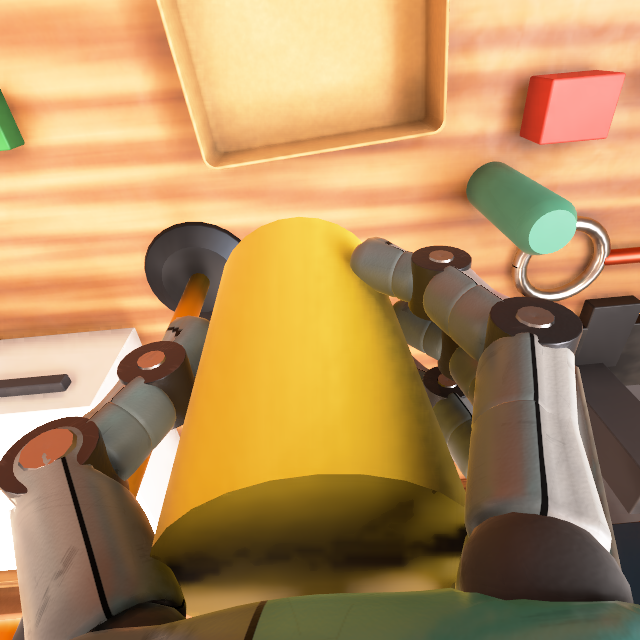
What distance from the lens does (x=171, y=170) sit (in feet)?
1.283

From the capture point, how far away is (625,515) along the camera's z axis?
5.417 ft

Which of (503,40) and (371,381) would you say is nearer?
(371,381)

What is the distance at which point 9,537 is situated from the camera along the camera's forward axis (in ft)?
1.584

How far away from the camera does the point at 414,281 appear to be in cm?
9.5

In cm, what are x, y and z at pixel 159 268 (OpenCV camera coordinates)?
(-17.0, -5.5, 43.4)

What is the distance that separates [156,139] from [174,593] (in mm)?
397

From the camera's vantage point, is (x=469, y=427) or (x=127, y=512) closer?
(x=127, y=512)

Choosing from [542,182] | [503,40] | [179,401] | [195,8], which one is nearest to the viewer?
[179,401]

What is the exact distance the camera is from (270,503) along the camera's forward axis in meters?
0.057

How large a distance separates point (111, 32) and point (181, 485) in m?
0.398

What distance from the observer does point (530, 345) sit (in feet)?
0.211

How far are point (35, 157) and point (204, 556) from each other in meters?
0.440

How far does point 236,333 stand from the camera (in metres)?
0.087

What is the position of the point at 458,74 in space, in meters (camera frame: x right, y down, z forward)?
(0.121, -0.215, 0.358)

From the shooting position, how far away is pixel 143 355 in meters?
0.101

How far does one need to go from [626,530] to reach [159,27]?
0.588m

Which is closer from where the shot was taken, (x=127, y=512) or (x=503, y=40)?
(x=127, y=512)

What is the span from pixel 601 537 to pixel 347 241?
9.6 centimetres

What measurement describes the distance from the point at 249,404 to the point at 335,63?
0.363 m

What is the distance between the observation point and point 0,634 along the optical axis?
171mm

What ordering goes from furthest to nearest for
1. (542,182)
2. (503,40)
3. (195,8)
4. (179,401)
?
(542,182) → (503,40) → (195,8) → (179,401)

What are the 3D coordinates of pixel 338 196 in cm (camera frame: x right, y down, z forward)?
(1.9, -12.5, 41.3)
